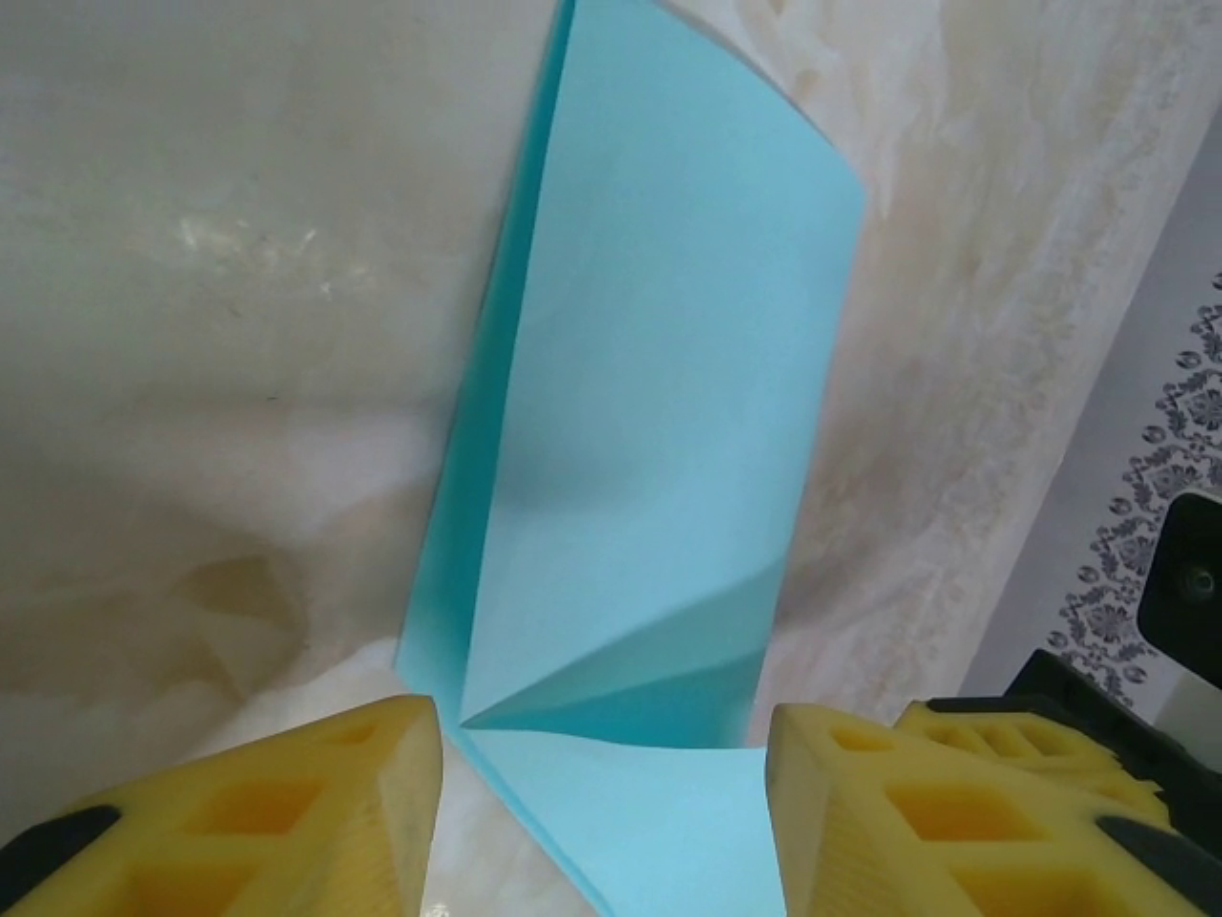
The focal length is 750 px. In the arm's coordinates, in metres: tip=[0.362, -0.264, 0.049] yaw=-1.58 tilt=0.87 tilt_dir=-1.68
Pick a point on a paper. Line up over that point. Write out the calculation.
Paper: at (596, 591)
Spot straight below the gripper: (463, 639)
Offset right in the image ≈ 0.025 m
Offset up in the image ≈ -0.005 m (measured in the arm's xy plane; from this camera angle, the point appears above the landing spot)
Image right, in the arm's axes = (cos(yaw), sin(yaw)) = (cos(-1.58), sin(-1.58)) = (-0.009, -1.000)
Image up, in the arm's axes = (-sin(yaw), cos(yaw)) = (1.000, -0.009)
Move = offset right × image right + offset up × image up = 0.025 × (-0.009, -1.000) + (-0.005) × (1.000, -0.009) = (-0.005, -0.025) m
Target = tip + move = (0.362, -0.264) + (-0.005, -0.025) = (0.357, -0.289) m
Distance to move = √((-0.005)² + (-0.025)²) = 0.025 m
Lined up before the move (within 0.02 m)? 0.025 ≥ 0.02, so no
